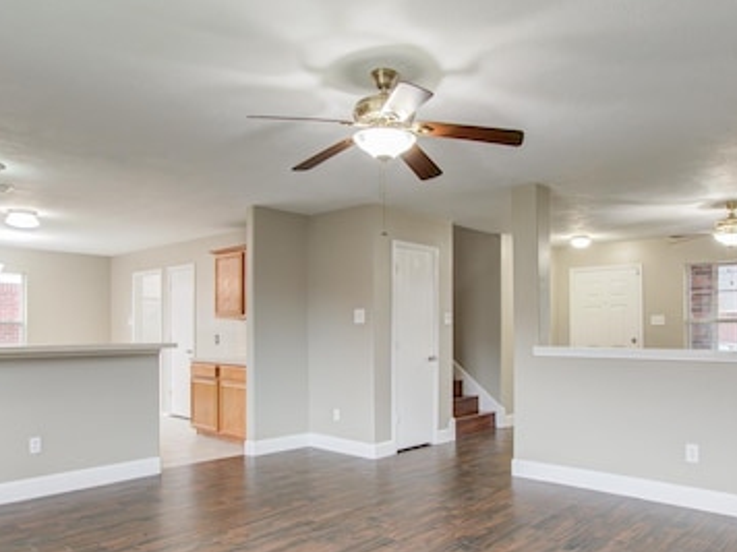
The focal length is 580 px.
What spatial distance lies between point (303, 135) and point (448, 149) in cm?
98

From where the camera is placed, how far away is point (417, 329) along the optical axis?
6141 mm

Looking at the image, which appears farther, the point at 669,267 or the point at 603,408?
the point at 669,267

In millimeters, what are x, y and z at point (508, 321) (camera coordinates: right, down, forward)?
(1880, 629, 7646)

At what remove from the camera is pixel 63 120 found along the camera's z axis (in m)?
3.51

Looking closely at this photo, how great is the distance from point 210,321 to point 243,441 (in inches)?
72.5

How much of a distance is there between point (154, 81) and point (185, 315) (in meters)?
5.50

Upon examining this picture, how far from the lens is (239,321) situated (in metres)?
6.99

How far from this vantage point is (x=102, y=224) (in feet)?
22.5

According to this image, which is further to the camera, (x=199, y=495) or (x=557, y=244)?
(x=557, y=244)

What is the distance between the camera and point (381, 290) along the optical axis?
5.72m

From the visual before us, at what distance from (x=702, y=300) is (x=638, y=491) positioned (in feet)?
13.9

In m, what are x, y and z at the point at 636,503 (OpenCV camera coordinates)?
(1.93, 1.64, 3.97)

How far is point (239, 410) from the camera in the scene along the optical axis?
645 centimetres

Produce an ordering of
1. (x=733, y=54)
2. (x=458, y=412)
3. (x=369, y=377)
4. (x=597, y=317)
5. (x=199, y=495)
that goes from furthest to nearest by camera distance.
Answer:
(x=597, y=317) > (x=458, y=412) > (x=369, y=377) > (x=199, y=495) > (x=733, y=54)

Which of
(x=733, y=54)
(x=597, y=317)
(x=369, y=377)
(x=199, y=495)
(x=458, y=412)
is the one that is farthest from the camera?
(x=597, y=317)

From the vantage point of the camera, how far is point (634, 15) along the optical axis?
2.28 meters

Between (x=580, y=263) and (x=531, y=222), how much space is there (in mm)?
4075

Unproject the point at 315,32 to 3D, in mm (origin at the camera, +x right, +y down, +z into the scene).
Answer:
(-204, -969, 2444)

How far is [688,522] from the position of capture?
11.7 ft

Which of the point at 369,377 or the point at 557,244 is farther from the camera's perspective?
the point at 557,244

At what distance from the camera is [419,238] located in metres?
6.23

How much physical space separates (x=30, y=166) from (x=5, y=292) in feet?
17.0
